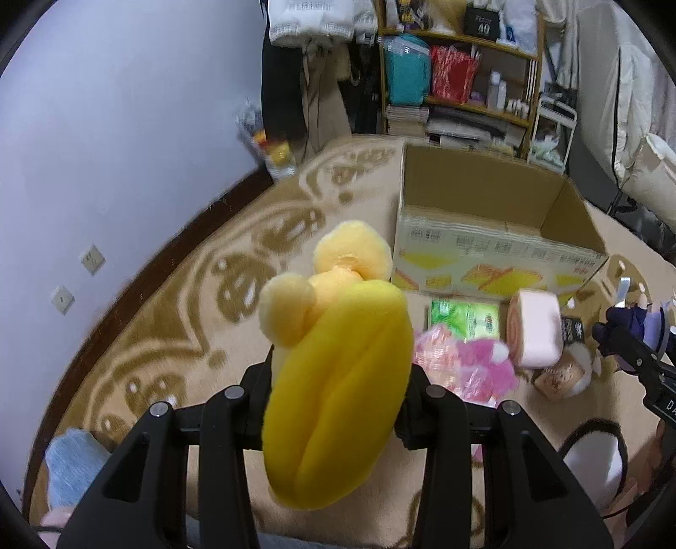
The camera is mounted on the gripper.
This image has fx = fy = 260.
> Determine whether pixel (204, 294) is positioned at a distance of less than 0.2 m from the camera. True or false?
False.
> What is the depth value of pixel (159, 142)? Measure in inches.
30.2 in.
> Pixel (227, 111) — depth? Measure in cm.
95.4 cm.
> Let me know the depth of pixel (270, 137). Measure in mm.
1030 mm.
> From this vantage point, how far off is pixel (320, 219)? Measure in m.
0.381 m.
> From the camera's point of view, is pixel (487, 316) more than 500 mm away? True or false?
False.
